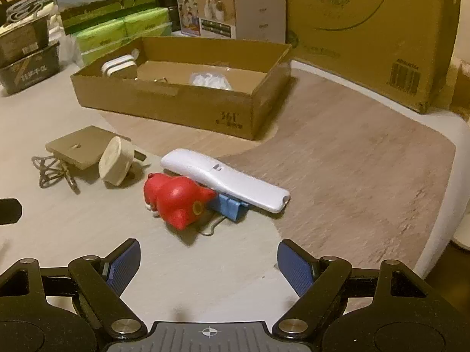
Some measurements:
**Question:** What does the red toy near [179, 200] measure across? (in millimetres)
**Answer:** 43

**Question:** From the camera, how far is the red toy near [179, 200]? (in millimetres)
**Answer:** 246

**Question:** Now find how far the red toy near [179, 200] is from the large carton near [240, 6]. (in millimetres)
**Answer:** 385

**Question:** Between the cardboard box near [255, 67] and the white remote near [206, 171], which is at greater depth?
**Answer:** cardboard box

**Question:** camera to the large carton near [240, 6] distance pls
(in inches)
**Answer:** 17.3

